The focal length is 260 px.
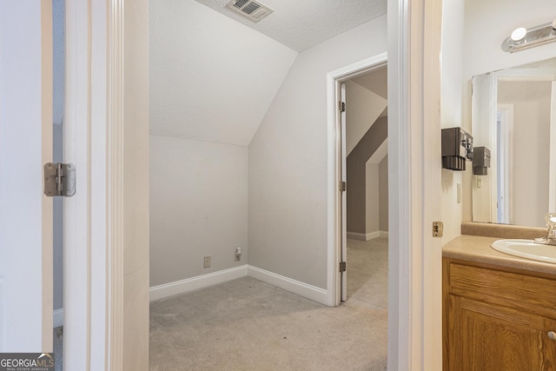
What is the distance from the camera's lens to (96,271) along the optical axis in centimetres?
69

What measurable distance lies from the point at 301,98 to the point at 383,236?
13.3 feet

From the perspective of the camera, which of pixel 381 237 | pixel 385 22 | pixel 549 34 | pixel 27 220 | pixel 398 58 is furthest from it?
pixel 381 237

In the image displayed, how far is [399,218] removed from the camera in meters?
1.02

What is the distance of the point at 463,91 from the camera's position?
5.69 ft

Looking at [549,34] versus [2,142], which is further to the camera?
[549,34]

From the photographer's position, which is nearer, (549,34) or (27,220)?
(27,220)

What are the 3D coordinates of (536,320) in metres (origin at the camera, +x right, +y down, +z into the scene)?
(1.04, 0.54, 1.05)

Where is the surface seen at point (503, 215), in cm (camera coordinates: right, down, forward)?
(139, 18, 161)

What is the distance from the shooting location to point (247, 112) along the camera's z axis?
291cm

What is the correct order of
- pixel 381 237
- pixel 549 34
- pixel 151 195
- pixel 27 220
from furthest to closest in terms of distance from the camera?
pixel 381 237
pixel 151 195
pixel 549 34
pixel 27 220

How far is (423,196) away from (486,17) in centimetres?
154

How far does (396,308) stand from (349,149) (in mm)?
3202

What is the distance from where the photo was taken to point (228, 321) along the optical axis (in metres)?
2.13

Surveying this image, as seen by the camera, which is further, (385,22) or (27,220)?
(385,22)

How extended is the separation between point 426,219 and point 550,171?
112cm

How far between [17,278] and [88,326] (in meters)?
0.21

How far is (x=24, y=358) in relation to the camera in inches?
26.8

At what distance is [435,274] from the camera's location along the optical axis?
103cm

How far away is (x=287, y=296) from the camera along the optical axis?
2607 mm

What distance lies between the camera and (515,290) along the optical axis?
110 centimetres

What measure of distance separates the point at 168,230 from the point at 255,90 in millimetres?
1691

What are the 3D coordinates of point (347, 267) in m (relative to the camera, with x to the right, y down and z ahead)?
(0.97, 1.13, 3.63)
